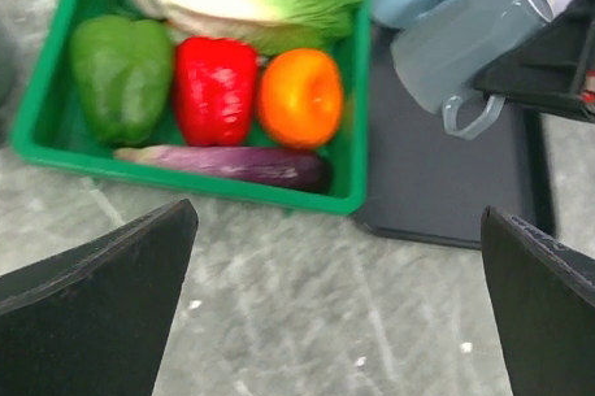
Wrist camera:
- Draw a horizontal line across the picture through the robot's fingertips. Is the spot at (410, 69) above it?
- Yes.
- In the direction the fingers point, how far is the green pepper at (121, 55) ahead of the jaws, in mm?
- The green pepper at (121, 55): 199 mm.
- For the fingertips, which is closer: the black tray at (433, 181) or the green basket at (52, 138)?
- The green basket is the nearer one.
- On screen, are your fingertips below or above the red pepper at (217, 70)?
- In the photo, the fingertips are below the red pepper at (217, 70).
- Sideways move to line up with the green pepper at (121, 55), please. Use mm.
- About 162 mm to the left, I think.
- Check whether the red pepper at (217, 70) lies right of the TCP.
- no
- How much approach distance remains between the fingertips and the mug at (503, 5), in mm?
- Looks like 220 mm.
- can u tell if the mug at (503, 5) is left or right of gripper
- right
